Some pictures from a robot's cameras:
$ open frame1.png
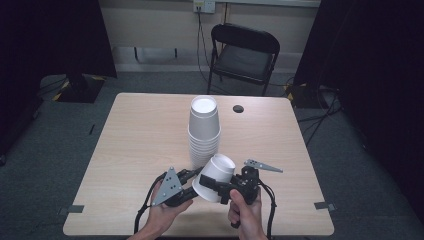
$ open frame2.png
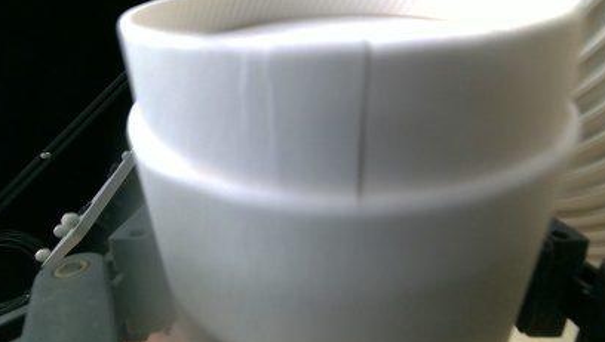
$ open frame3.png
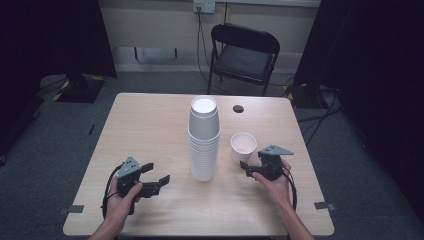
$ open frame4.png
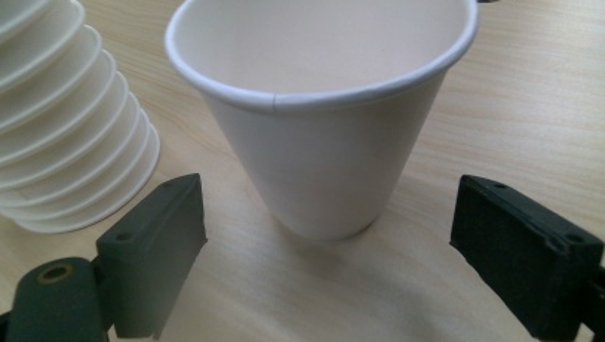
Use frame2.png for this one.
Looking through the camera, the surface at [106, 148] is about 1074 mm away.
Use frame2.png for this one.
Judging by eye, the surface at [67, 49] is 986 mm from the camera.
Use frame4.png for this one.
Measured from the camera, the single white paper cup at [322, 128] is 75 mm away.
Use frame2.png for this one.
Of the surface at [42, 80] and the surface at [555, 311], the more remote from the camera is the surface at [42, 80].
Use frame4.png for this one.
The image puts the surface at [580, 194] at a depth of 149 mm.
